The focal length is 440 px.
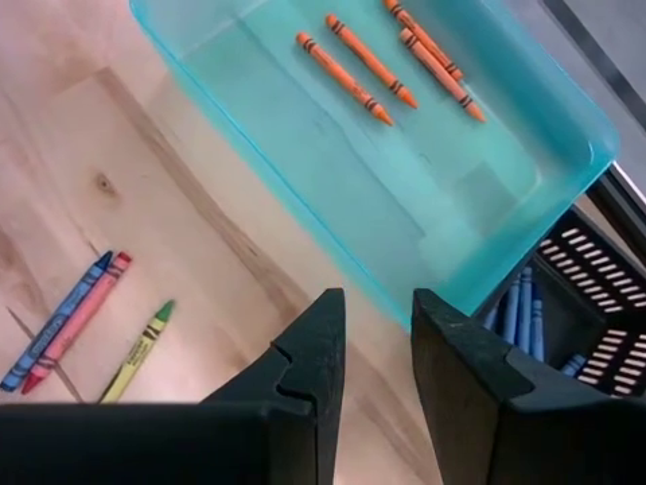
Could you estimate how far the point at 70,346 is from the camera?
0.262 meters

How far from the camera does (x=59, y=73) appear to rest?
28.9 cm

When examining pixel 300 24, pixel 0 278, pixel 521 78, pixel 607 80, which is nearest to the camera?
pixel 0 278

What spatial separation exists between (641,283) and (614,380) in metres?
0.064

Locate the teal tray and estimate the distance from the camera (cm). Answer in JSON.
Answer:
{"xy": [320, 148], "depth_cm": 30.4}

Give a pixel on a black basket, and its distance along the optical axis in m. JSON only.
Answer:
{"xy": [549, 317], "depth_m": 0.304}

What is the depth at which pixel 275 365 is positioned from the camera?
69mm

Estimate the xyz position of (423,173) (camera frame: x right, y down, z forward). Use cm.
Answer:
(7.2, -5.0, 31.1)

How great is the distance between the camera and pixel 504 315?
29.5 cm

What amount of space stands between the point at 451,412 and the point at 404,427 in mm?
221

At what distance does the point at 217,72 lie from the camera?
0.304 metres

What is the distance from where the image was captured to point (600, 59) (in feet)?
4.592

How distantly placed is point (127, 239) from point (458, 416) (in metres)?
0.250

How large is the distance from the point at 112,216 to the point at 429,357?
0.246 meters

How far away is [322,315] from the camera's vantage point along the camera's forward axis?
89 millimetres

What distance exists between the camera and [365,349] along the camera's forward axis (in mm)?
285

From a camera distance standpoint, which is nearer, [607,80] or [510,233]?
[510,233]

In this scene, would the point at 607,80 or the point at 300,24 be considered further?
the point at 607,80

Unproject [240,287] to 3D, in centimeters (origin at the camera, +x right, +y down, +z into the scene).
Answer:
(-5.2, 2.9, 28.1)
